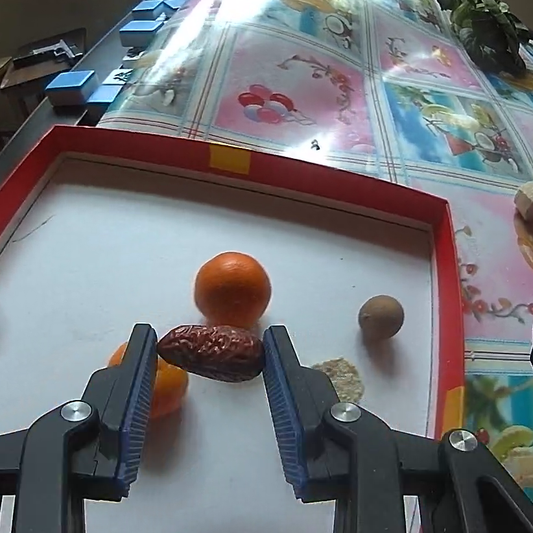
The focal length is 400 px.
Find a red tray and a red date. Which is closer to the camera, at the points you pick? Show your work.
Red tray: pixel (252, 174), depth ≈ 23.9 cm
Red date: pixel (211, 352), depth ≈ 11.3 cm
Compare the depths: 11.3 < 23.9
Answer: red date
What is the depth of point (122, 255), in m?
0.219
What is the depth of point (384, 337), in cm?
17.6
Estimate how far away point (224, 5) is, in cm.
35.7
